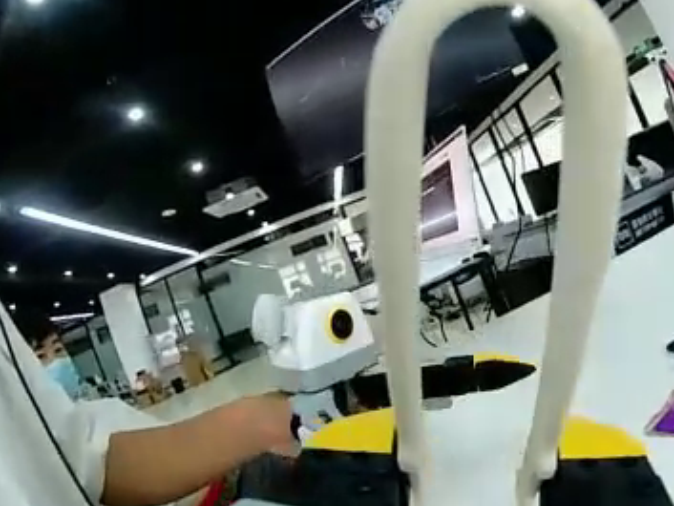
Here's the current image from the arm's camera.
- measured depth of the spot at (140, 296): 5058 mm
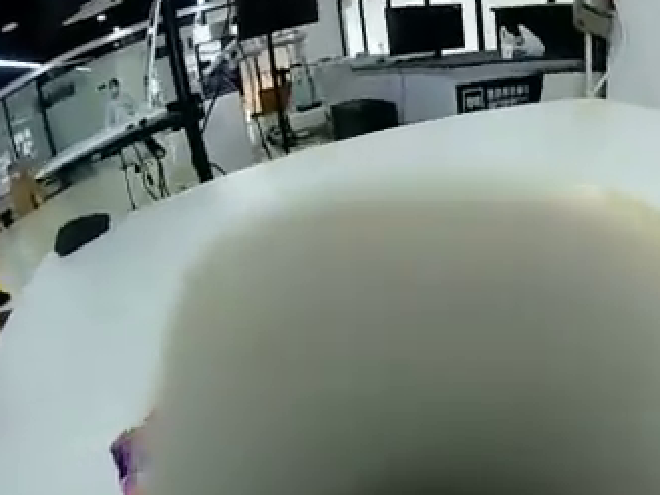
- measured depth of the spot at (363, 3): 5524 mm
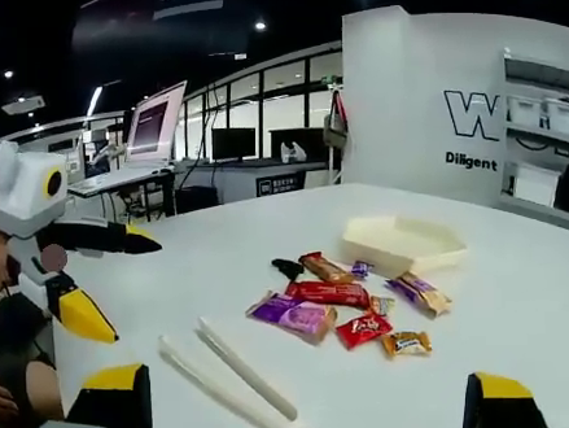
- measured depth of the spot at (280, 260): 374 mm
